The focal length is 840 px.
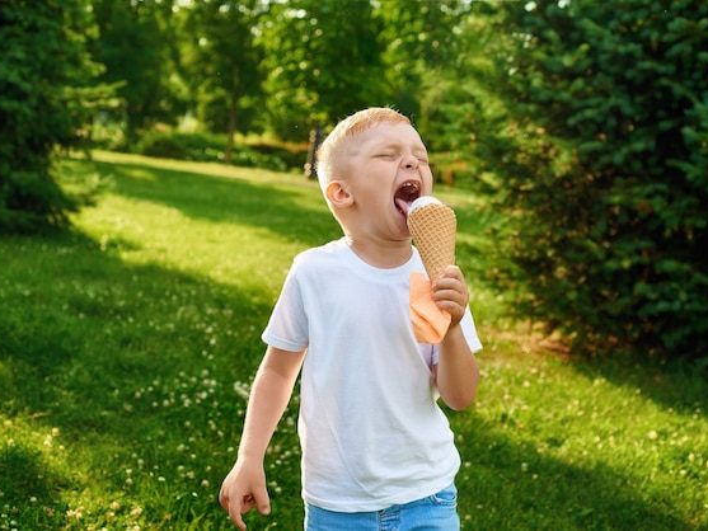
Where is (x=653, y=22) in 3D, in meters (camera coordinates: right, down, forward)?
(2.47, -2.00, 6.92)

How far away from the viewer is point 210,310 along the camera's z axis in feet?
25.9

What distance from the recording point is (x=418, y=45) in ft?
71.1

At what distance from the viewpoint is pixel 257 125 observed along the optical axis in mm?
58797

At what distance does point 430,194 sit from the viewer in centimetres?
243

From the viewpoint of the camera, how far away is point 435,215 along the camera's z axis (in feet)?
7.11

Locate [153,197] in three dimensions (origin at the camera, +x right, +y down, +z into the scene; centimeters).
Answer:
(-466, -158, 1959)

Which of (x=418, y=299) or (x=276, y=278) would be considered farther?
(x=276, y=278)

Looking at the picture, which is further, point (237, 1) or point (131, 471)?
point (237, 1)

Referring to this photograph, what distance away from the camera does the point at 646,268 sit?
712cm

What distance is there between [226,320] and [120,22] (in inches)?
1350

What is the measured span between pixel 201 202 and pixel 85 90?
8486mm

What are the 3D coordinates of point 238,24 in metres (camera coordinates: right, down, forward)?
(-6.21, -12.94, 45.29)

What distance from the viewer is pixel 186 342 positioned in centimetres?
679

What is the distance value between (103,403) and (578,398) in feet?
11.2

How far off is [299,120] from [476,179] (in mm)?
48865

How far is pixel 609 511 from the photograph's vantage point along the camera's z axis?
4.57 meters

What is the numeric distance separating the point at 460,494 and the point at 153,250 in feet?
24.8

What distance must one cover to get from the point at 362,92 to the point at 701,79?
20.6m

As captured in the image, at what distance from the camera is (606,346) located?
7.52 metres

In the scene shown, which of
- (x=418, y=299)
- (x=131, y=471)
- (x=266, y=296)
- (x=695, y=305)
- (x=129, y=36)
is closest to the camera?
(x=418, y=299)

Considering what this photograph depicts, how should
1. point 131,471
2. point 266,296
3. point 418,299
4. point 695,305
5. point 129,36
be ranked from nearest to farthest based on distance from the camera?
1. point 418,299
2. point 131,471
3. point 695,305
4. point 266,296
5. point 129,36
